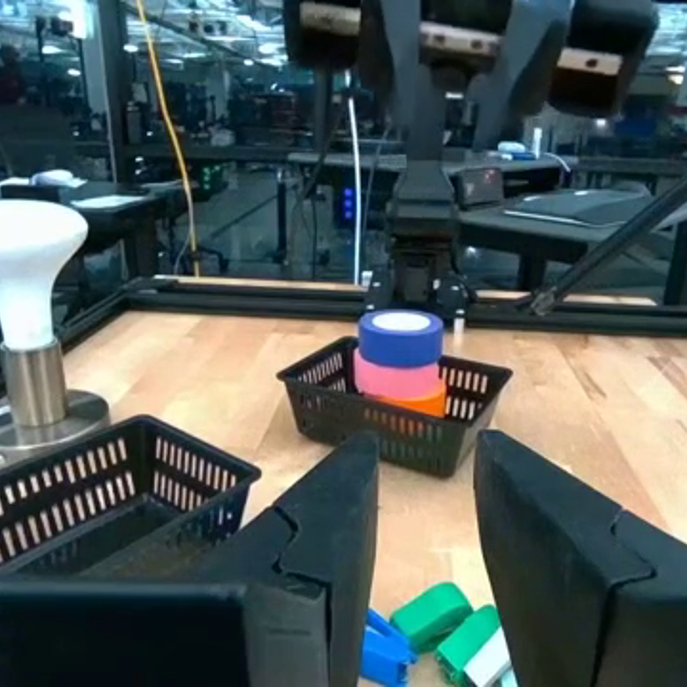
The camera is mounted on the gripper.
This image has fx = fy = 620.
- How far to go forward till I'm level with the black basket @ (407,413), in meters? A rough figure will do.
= 0.29
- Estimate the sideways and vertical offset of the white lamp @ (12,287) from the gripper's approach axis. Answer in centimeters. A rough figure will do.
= left 25, down 5
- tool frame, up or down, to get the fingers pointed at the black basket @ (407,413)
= down
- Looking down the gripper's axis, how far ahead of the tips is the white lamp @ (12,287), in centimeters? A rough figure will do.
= 31
